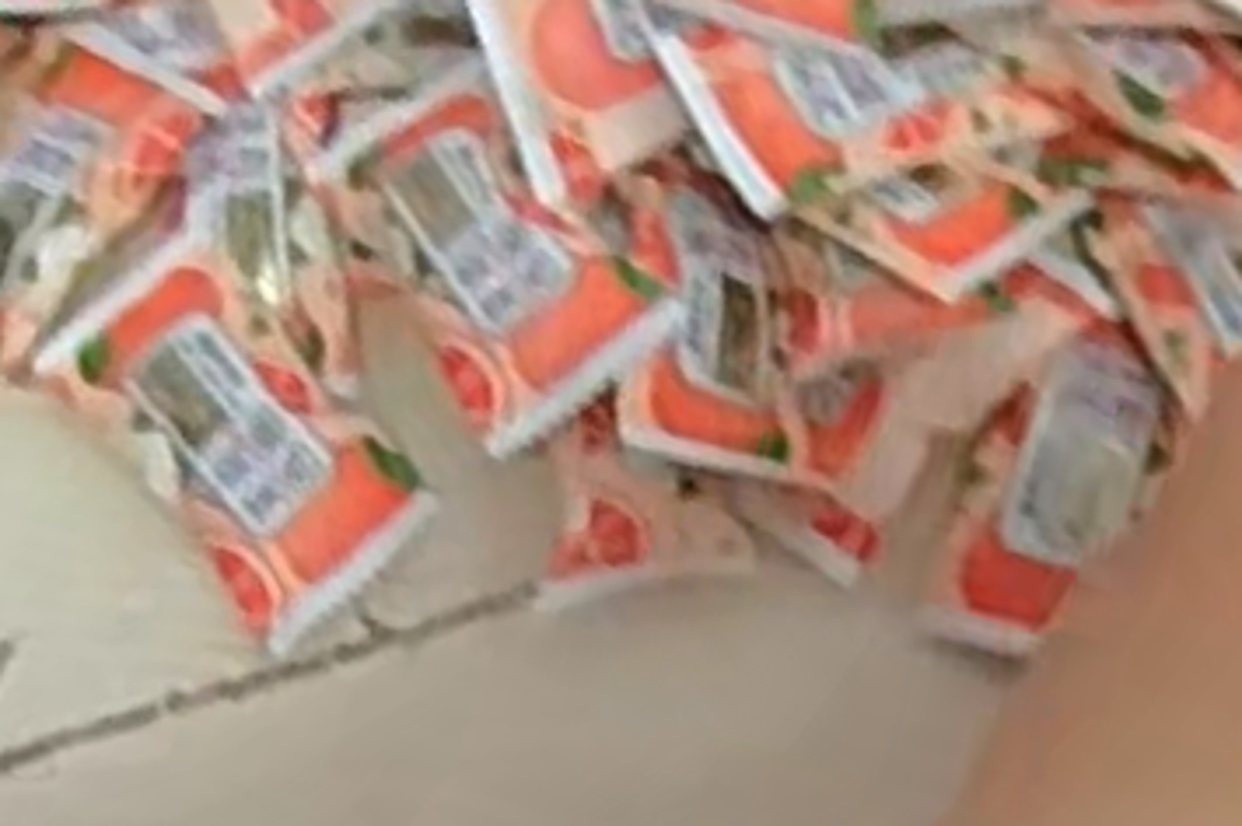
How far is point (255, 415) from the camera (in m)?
0.398
